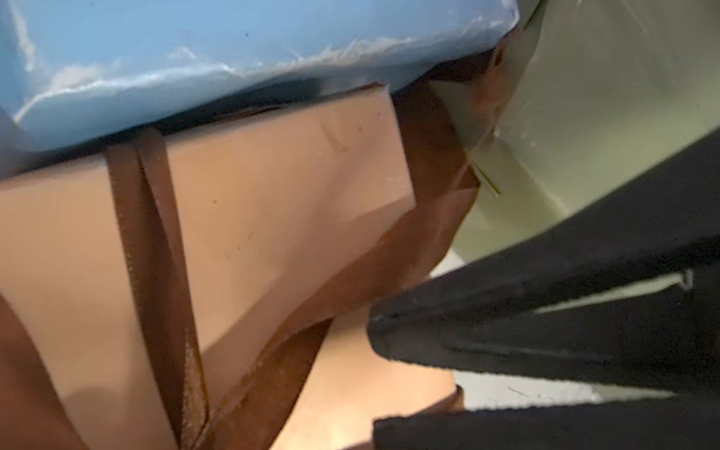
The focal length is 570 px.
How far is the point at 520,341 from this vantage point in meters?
0.13

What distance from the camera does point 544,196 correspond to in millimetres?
188

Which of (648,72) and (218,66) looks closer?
(218,66)

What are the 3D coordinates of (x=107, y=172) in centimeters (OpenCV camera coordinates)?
(-5.3, -1.0, 11.1)

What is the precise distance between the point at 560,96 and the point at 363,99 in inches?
2.73

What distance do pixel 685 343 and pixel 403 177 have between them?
66mm

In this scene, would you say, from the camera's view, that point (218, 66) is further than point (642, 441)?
Yes

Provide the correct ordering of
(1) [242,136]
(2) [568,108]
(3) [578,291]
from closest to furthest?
(3) [578,291] → (1) [242,136] → (2) [568,108]

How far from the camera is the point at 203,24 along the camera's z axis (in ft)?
0.36

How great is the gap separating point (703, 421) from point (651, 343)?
0.05 meters

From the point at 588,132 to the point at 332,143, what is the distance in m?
0.09

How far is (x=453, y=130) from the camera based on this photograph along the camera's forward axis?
18.9cm

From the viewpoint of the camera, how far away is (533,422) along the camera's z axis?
95 millimetres

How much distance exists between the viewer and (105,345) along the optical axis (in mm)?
110

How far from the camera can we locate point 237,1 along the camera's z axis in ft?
0.37

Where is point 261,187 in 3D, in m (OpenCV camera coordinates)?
(-0.024, -0.008, 0.131)

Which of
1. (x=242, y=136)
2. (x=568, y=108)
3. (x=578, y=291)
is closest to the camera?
(x=578, y=291)

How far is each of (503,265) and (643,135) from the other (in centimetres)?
12.3

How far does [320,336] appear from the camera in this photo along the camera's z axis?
136 millimetres

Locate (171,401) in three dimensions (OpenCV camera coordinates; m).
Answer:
(-0.040, 0.035, 0.116)

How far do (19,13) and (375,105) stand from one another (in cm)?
8.8

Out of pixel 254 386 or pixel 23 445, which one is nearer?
pixel 23 445

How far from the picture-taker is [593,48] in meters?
0.20
